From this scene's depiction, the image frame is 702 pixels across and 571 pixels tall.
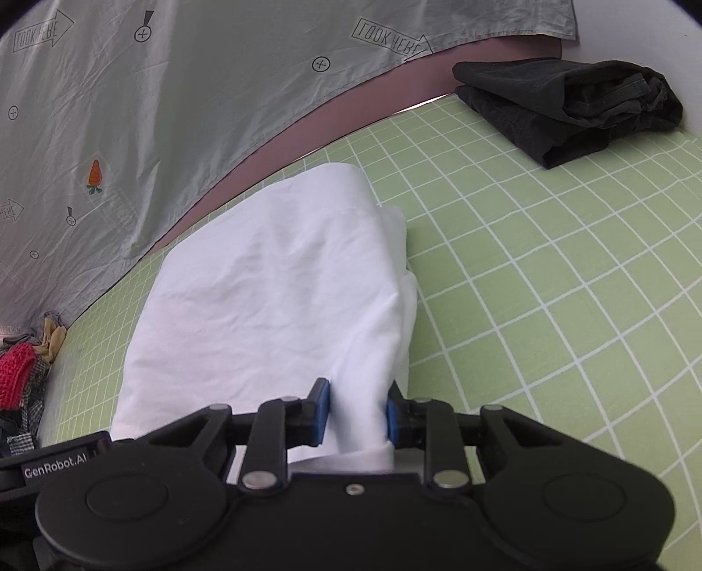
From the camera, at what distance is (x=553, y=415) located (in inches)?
6.23

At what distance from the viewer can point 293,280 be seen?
179 millimetres

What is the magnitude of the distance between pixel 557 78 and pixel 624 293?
19.4 cm

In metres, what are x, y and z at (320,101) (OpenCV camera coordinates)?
(-0.060, -0.327, 0.452)

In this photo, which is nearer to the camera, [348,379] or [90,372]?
[348,379]

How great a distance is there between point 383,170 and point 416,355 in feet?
0.827

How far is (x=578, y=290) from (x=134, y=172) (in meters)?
0.640

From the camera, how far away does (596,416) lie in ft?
0.474

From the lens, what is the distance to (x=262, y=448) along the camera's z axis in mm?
67

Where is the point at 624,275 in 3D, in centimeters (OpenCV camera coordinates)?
(19.5, -2.2, 18.0)

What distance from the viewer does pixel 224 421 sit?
0.081 m

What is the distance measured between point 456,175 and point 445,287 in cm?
14.8

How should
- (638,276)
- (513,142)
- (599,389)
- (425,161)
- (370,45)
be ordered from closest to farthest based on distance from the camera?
(599,389)
(638,276)
(513,142)
(425,161)
(370,45)

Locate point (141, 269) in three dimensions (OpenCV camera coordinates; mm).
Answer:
(-425, -71, 544)

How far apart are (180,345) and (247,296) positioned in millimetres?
53

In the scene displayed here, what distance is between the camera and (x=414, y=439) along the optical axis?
92mm

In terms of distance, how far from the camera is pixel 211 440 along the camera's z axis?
0.227 feet

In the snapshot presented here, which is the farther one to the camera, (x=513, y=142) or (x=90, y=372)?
(x=90, y=372)

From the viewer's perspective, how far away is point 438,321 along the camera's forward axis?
0.748ft

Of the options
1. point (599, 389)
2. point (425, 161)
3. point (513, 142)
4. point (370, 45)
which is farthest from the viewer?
point (370, 45)

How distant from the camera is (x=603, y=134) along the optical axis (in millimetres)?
240

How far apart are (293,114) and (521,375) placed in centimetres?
49.4
